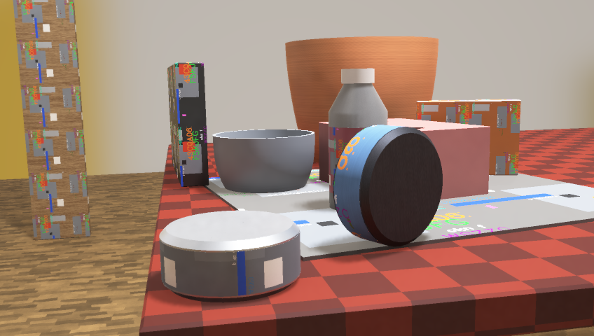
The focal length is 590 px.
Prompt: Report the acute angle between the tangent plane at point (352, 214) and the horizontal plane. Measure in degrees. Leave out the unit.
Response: 69

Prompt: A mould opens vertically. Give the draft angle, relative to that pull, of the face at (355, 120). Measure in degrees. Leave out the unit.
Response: 0

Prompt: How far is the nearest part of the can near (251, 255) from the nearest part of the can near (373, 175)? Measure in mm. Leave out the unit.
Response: 42

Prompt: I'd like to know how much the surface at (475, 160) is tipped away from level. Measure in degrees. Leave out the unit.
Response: 90

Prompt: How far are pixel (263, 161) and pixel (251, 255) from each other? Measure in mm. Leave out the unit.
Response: 295

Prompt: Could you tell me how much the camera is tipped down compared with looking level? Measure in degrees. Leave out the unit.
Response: 8

